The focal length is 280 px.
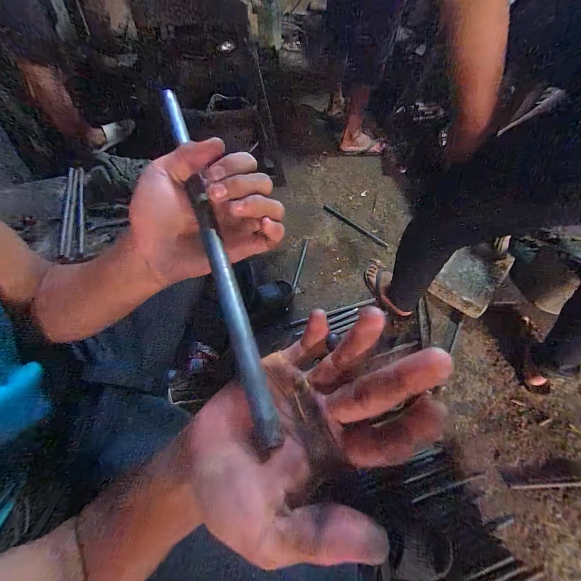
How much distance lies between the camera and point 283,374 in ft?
0.61

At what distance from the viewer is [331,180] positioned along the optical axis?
1.39 meters

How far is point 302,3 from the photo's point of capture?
205.2cm

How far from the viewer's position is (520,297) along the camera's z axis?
1063 mm

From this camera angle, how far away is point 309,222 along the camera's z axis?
48.88 inches

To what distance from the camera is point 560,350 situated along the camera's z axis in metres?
0.92

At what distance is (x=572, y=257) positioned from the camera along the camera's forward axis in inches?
38.22

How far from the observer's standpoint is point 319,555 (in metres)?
0.14

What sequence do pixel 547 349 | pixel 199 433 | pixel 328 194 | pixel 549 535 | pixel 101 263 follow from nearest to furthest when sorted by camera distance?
pixel 199 433, pixel 101 263, pixel 549 535, pixel 547 349, pixel 328 194

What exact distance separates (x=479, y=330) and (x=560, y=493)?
19.44 inches

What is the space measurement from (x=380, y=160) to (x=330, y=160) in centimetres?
30.8

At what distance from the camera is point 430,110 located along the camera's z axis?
1183 millimetres

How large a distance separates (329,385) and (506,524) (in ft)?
3.07

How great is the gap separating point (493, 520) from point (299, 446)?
2.965 ft

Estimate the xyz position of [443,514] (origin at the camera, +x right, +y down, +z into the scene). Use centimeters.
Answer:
(38.1, 55.8, 70.6)

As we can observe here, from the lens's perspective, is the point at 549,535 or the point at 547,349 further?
the point at 547,349

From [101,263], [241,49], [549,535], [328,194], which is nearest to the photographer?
[101,263]

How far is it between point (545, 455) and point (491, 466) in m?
0.19

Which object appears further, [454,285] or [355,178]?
[355,178]

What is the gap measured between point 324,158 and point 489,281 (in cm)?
91.5

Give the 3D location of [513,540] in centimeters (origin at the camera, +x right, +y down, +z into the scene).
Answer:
(55.4, 62.0, 70.4)

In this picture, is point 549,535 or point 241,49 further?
point 241,49

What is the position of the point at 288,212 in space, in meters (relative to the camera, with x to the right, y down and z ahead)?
(-0.007, -0.340, 1.232)
